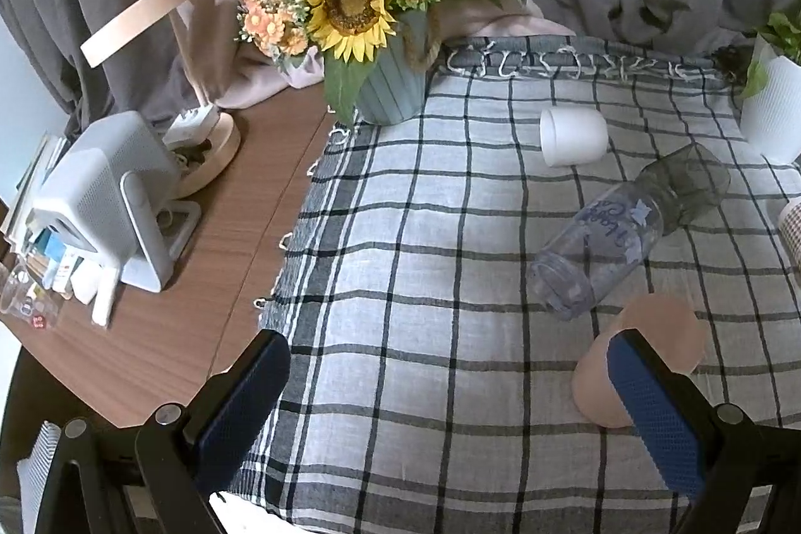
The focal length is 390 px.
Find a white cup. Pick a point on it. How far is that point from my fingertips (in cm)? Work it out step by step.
Where the fingertips would meet: at (447, 323), depth: about 13.1 cm
White cup: at (573, 135), depth: about 38.1 cm
Ahead = object depth - fingertip depth = 38.1 - 13.1 = 25.0 cm
Right of the fingertips: about 13.0 cm
Down from the fingertips: about -12.5 cm
Total distance = sqrt(ahead^2 + right^2 + down^2) = sqrt(25.0^2 + 13.0^2 + (-12.5)^2) = 30.8 cm
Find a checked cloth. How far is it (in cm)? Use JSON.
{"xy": [428, 299], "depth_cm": 34.2}
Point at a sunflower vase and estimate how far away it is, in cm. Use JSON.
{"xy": [384, 84], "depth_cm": 45.1}
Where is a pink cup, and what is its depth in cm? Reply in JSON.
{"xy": [670, 327], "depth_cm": 19.2}
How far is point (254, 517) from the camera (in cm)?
22.6
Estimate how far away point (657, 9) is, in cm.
44.7
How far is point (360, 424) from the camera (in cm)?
27.6
